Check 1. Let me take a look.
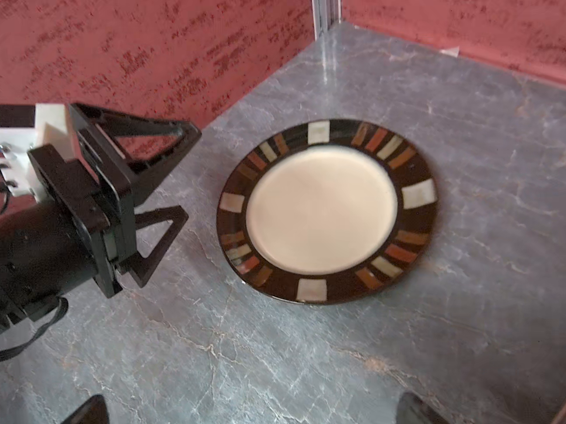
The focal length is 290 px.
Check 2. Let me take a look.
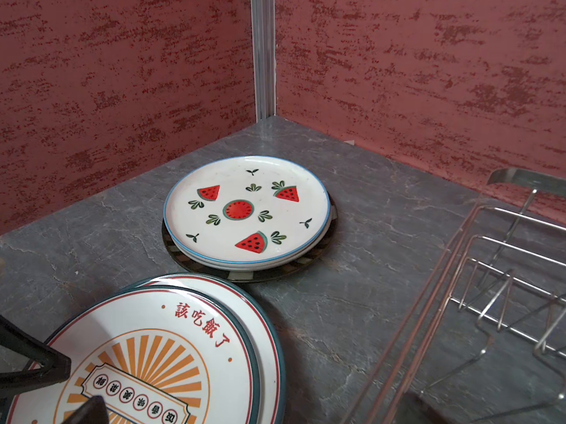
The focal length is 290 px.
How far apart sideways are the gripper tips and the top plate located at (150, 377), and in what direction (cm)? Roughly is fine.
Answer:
8 to the left
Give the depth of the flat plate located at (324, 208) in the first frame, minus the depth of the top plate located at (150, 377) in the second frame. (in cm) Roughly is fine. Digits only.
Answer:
7
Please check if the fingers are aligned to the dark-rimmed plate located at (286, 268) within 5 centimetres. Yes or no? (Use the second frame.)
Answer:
No.
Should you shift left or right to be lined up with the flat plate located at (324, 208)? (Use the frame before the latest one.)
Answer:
right
